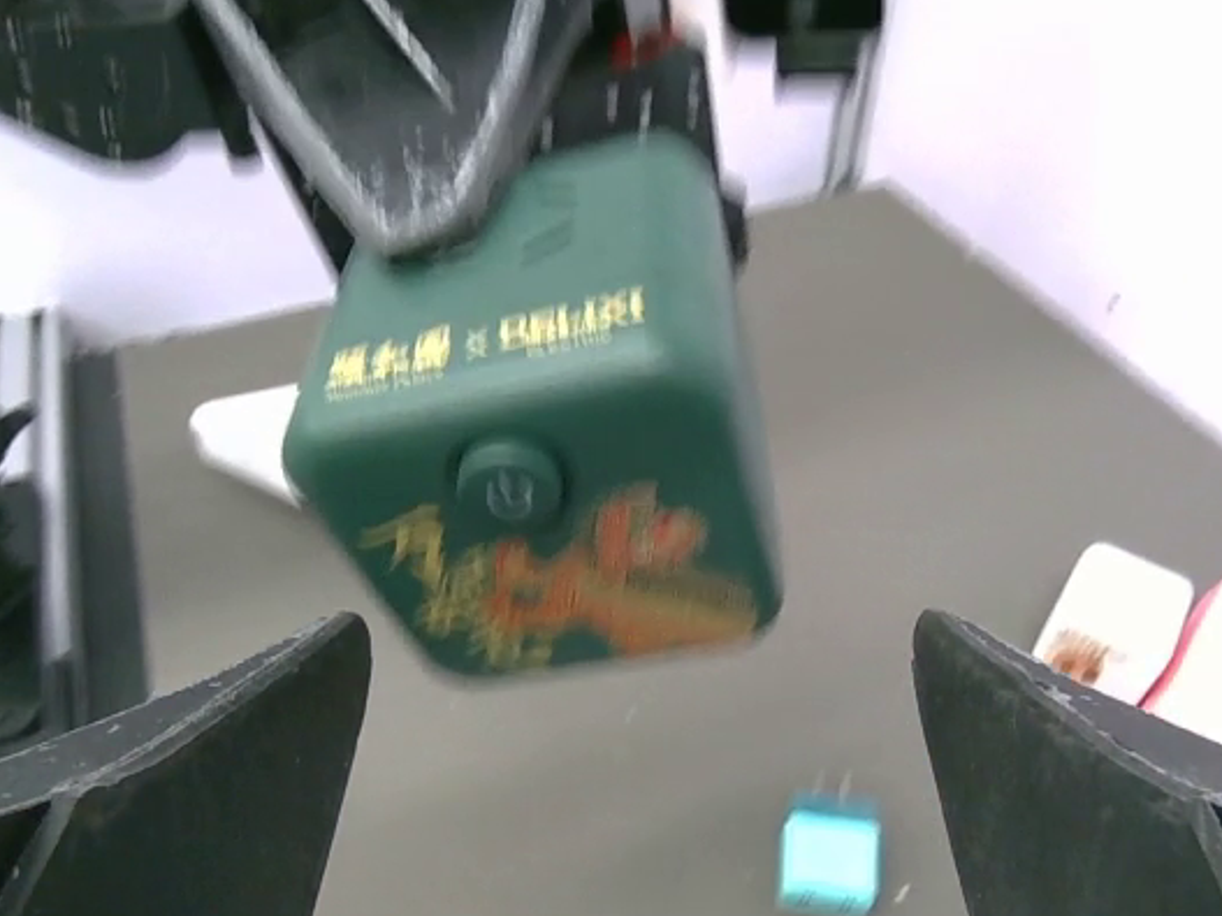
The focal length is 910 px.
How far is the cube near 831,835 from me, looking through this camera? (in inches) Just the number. 16
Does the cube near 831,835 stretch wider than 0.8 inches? Yes.
